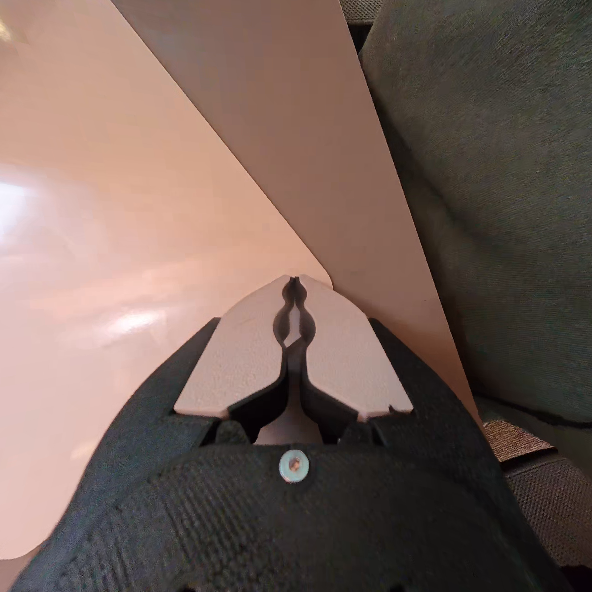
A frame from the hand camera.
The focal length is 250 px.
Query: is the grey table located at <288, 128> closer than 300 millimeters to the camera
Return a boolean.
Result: True
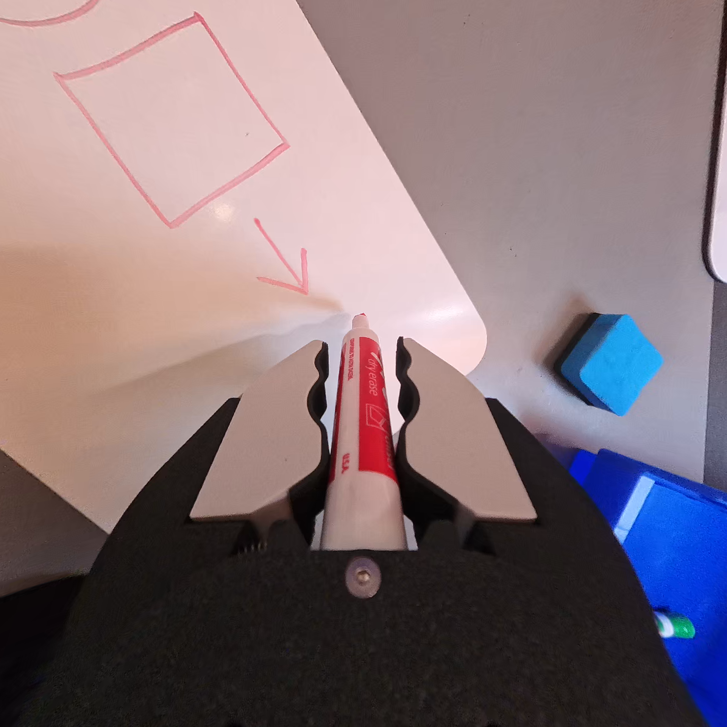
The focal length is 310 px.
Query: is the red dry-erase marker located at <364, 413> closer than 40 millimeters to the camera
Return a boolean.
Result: False
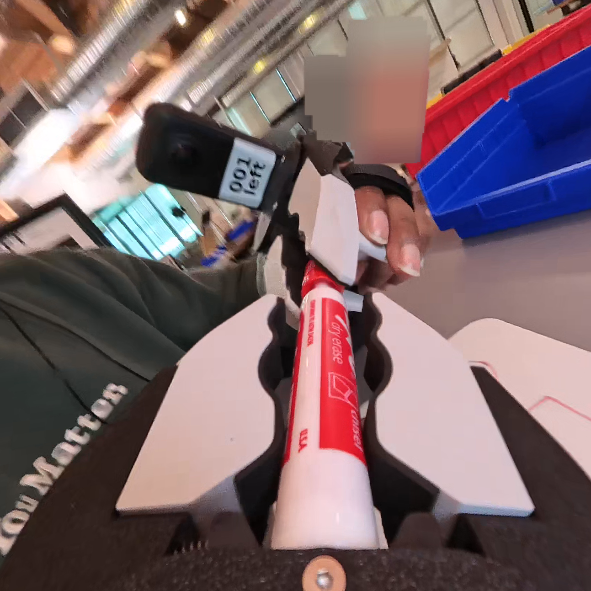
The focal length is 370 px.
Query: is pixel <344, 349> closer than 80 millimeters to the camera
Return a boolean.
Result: False
